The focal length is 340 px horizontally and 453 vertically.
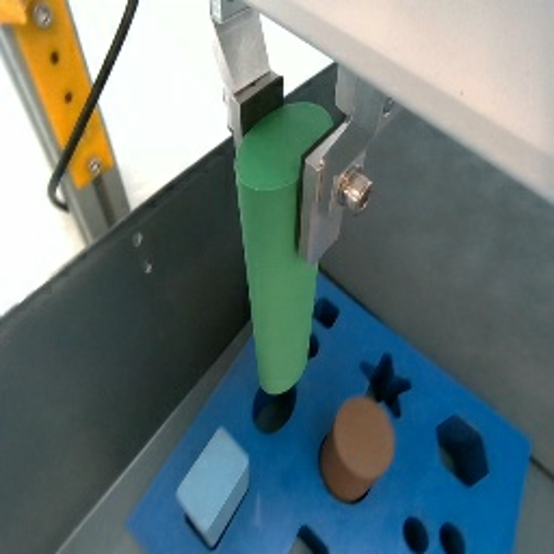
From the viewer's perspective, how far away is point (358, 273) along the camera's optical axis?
0.389m

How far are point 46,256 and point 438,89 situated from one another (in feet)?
1.171

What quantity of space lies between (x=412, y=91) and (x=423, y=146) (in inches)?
12.56

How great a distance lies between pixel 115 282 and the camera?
24.4 cm

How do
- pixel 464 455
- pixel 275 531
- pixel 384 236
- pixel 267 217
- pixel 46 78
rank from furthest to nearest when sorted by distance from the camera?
pixel 384 236 > pixel 464 455 > pixel 275 531 > pixel 46 78 > pixel 267 217

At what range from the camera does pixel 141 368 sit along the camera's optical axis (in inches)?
11.10

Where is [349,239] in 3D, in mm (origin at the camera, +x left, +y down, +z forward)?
(-91, -33, 392)

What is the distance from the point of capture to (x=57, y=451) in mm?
244

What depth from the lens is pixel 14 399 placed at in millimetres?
212

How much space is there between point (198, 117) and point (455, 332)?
0.372m

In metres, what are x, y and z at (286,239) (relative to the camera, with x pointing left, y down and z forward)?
(-0.006, -0.011, 0.137)

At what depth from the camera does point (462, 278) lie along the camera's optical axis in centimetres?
33.9

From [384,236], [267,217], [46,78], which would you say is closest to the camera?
[267,217]

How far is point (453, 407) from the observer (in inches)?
11.33

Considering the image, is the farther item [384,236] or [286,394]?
[384,236]

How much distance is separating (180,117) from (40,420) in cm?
32.6

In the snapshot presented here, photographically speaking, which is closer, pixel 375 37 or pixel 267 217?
pixel 375 37

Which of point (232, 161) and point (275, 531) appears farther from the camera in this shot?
point (232, 161)

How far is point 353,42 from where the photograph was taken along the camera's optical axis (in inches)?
2.98

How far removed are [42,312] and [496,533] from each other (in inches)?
13.20

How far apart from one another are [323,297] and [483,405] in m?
0.156

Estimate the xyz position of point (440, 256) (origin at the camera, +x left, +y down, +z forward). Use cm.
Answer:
(-17.6, -1.6, 34.8)

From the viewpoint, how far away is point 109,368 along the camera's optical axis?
0.849 feet
